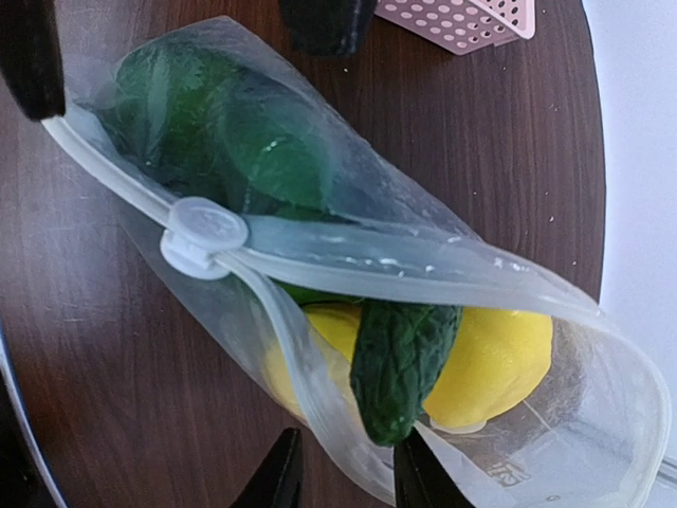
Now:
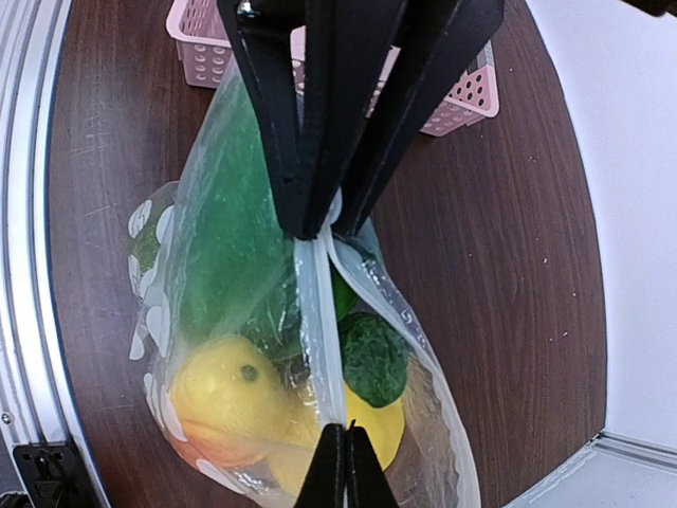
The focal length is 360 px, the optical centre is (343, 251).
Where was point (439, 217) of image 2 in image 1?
[446, 142]
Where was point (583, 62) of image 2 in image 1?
[620, 26]
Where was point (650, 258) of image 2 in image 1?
[656, 243]
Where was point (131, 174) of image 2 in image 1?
[91, 44]
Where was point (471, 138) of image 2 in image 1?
[493, 66]
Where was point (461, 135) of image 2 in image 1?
[483, 61]
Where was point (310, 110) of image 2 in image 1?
moved
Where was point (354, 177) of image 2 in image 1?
moved
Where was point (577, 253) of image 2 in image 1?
[583, 219]
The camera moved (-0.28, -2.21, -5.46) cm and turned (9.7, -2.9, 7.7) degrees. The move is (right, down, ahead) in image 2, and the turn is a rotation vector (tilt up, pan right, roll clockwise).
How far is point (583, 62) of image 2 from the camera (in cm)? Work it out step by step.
Match in image 1: (620, 26)
Lens distortion: too large to triangulate
Depth by eye ≈ 46.0 cm
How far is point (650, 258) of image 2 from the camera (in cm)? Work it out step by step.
Match in image 1: (656, 243)
Lens distortion: too large to triangulate
Depth by eye ≈ 41.7 cm
